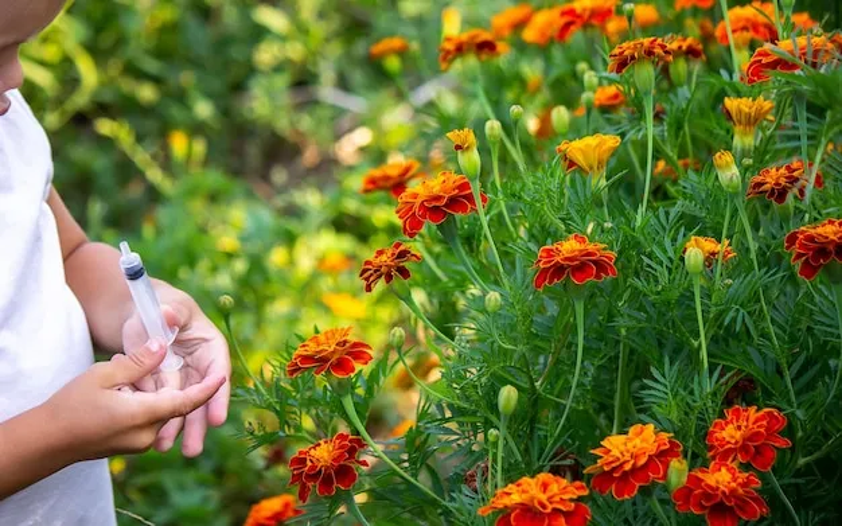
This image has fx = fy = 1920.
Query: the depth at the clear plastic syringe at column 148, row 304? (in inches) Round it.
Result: 47 inches.
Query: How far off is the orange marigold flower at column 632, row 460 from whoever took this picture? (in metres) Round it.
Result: 1.07 metres.
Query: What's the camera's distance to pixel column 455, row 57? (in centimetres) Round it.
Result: 153 centimetres.
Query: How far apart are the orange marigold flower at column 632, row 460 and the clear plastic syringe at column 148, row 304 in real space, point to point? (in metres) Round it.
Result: 0.32 metres.
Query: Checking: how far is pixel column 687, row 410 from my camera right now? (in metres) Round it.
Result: 1.18 metres.
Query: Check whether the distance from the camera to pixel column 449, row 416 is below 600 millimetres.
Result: No.
